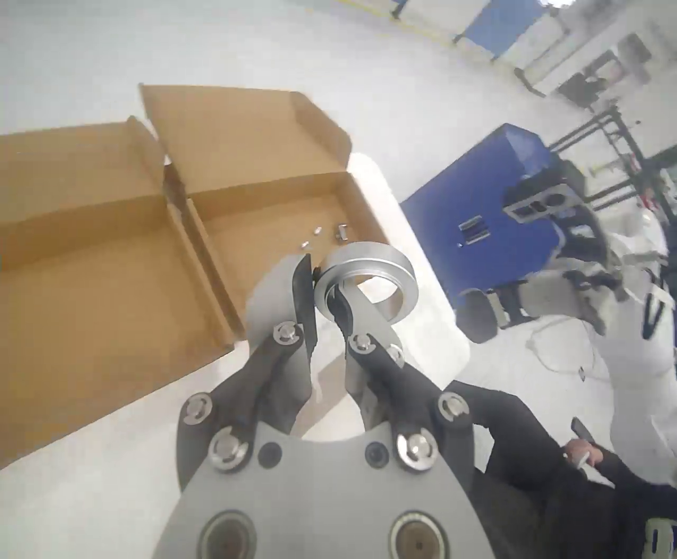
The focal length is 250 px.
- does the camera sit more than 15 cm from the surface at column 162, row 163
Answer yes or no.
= Yes
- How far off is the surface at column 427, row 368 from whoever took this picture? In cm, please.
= 53.7
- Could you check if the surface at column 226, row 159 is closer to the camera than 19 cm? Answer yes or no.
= No
